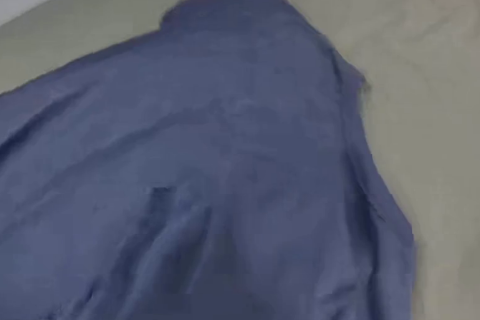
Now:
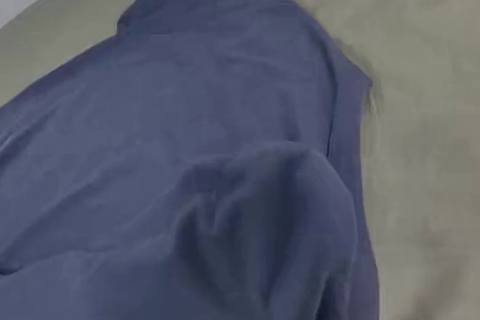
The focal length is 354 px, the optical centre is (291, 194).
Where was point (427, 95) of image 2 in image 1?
[405, 102]
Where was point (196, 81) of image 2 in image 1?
[225, 77]
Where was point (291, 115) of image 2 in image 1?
[303, 108]
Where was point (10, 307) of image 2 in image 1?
[44, 239]
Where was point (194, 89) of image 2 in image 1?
[223, 83]
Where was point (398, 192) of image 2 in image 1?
[381, 162]
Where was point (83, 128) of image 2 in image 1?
[121, 103]
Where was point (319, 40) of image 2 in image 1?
[325, 57]
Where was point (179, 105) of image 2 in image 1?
[211, 93]
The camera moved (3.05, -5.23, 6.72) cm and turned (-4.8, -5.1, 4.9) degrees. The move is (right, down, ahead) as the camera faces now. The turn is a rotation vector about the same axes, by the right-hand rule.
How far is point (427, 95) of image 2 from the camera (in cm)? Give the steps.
Match in image 1: (405, 102)
Lens distortion: too large to triangulate
Depth by eye ≈ 22.0 cm
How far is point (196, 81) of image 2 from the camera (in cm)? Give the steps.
Match in image 1: (225, 77)
Lens distortion: too large to triangulate
Depth by eye ≈ 28.0 cm
